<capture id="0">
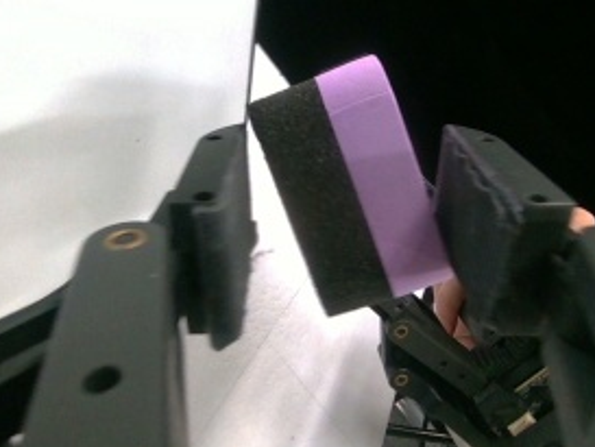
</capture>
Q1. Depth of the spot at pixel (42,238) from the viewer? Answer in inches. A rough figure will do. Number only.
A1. 6

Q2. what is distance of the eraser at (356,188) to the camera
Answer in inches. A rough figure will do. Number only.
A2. 5

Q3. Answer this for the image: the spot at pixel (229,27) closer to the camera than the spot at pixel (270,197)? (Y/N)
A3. Y

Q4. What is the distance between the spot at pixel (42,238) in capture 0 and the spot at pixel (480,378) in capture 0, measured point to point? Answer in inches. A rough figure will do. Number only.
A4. 7

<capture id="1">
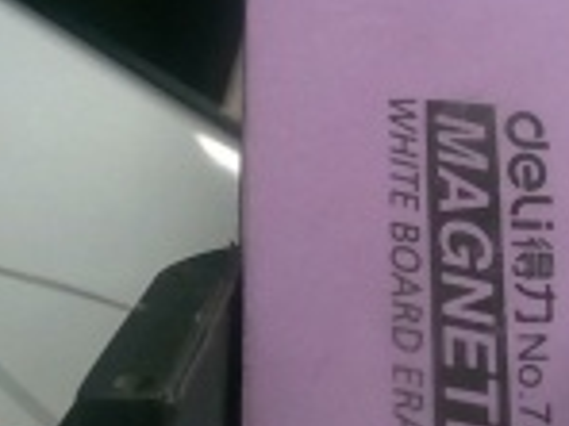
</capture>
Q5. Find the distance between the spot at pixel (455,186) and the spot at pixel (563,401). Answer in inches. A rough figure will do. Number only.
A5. 1

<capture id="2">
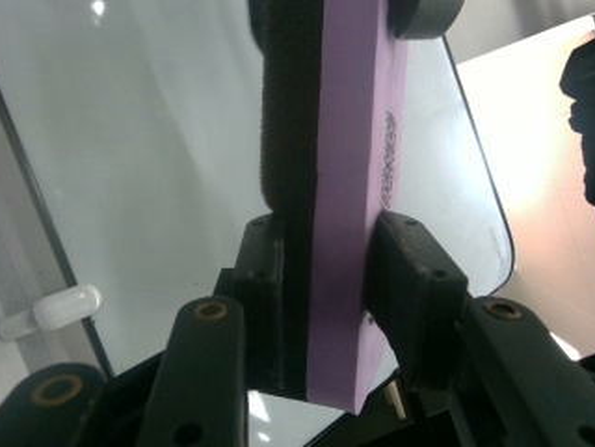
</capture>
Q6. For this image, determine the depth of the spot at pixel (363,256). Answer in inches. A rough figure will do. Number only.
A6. 4

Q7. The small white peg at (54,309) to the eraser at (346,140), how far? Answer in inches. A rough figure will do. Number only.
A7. 5

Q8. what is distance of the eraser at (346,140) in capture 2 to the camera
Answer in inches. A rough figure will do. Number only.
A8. 3

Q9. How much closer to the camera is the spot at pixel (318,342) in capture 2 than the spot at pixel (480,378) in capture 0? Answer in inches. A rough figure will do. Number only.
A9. 4

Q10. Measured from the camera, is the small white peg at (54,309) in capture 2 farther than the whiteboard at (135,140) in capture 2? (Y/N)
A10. N

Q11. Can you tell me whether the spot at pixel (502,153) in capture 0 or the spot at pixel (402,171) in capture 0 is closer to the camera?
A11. spot at pixel (502,153) in capture 0

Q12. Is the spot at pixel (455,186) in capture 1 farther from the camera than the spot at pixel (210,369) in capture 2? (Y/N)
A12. Y

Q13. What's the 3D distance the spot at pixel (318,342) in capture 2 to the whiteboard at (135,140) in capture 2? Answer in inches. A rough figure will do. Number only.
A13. 5

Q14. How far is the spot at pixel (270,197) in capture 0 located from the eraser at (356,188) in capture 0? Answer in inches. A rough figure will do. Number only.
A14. 9

